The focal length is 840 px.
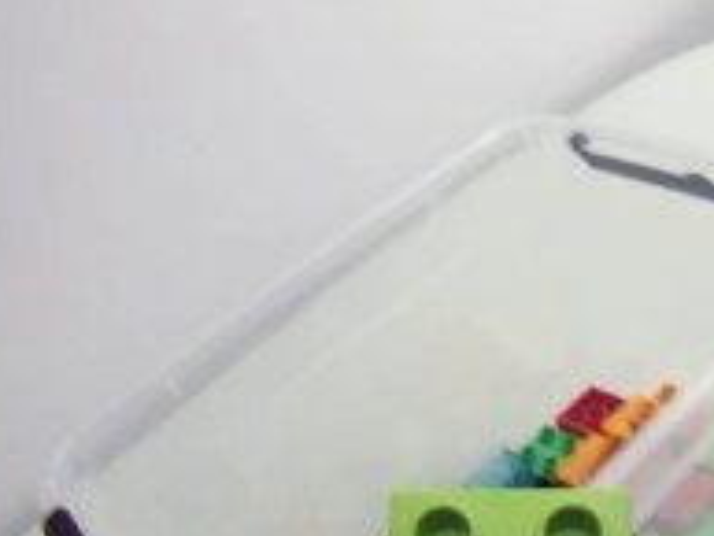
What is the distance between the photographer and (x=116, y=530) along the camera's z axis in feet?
1.025

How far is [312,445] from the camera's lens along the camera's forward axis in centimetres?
36.4

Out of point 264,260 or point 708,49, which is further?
point 708,49

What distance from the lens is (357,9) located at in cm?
63.3

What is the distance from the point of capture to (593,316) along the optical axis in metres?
0.427

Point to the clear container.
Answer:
[327, 301]

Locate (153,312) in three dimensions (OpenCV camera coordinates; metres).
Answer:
(-0.150, 0.030, 0.604)

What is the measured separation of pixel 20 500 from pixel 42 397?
0.082 m

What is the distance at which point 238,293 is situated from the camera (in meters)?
0.641

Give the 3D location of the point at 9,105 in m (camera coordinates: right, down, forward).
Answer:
(-0.226, -0.107, 0.503)

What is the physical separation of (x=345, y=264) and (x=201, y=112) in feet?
0.896

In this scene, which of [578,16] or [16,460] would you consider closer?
[16,460]

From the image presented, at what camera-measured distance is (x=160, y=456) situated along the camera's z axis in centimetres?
32.6

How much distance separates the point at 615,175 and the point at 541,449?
151 millimetres

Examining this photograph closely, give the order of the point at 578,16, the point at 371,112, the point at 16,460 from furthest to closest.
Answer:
the point at 578,16 > the point at 371,112 > the point at 16,460

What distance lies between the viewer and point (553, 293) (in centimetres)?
42.2

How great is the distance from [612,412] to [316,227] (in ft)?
1.034

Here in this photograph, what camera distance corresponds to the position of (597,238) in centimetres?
39.3
